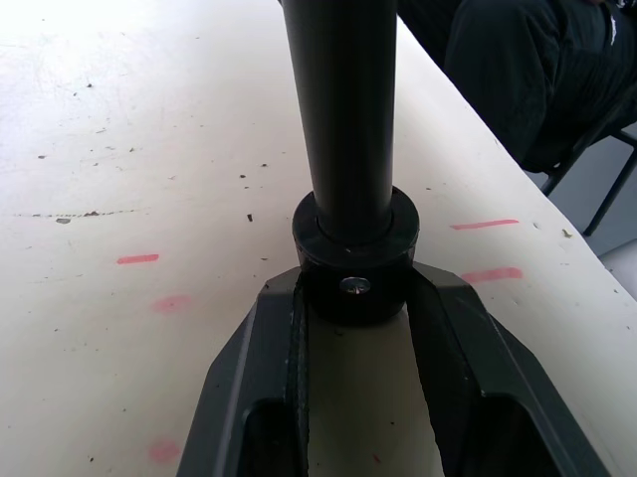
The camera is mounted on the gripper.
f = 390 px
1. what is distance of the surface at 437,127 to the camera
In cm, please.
approx. 16.8 cm
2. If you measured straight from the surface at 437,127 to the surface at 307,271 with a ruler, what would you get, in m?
approx. 0.112 m
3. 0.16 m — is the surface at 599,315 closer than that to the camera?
yes
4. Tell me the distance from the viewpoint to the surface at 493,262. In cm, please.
approx. 11.7 cm
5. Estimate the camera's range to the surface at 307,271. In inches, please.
approx. 3.4 in
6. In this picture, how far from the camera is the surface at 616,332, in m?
approx. 0.102 m
